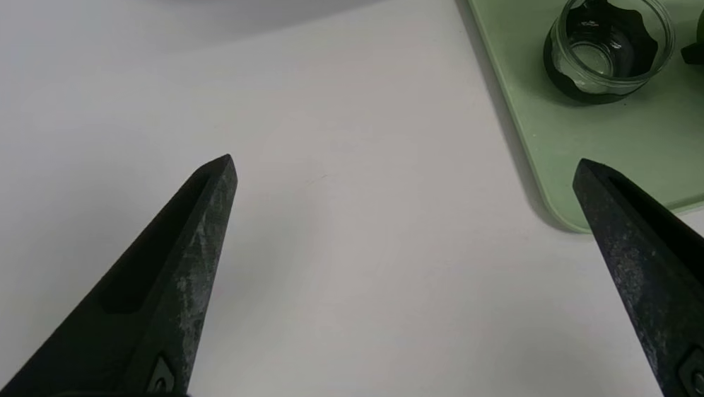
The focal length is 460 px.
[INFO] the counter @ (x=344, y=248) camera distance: 32.1 centimetres.
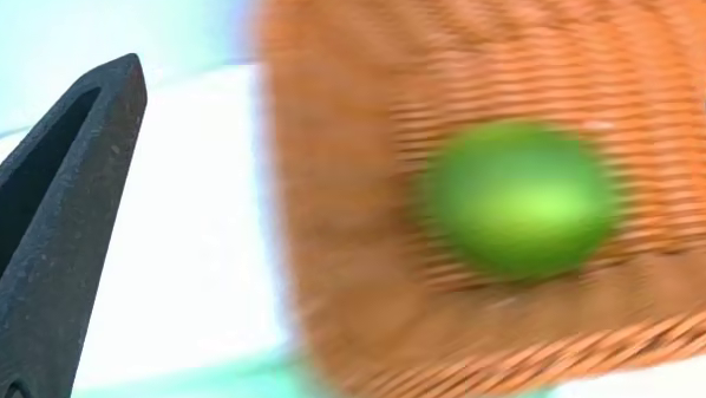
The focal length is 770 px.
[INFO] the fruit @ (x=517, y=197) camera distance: 30.4 centimetres.
